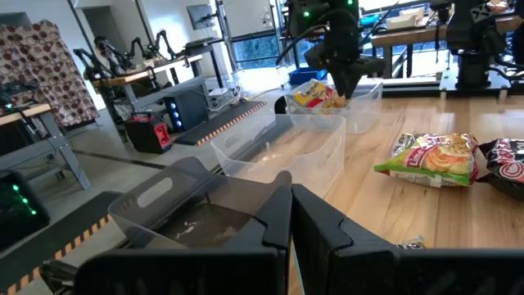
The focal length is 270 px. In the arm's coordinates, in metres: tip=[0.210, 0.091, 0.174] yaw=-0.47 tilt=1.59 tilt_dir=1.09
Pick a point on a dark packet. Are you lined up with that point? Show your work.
Dark packet: pixel (503, 151)
Going straight down, the gripper lands: below the image
Gap right in the image ≈ 0.260 m
Gap up in the image ≈ 0.196 m
Image right, in the arm's axes = (cos(yaw), sin(yaw)) = (cos(-0.47), sin(-0.47)) = (0.892, -0.453)
Image up, in the arm's axes = (-sin(yaw), cos(yaw)) = (0.453, 0.892)
Move = gap right * image right + gap up * image up = 0.260 * (0.892, -0.453) + 0.196 * (0.453, 0.892) = (0.321, 0.057) m
Goal = tip + move = (0.210, 0.091) + (0.321, 0.057) = (0.531, 0.148) m
Length of the move = sqrt(0.321^2 + 0.057^2) = 0.326 m
Lined up (within 0.02 m)? 0.326 >= 0.02, so no
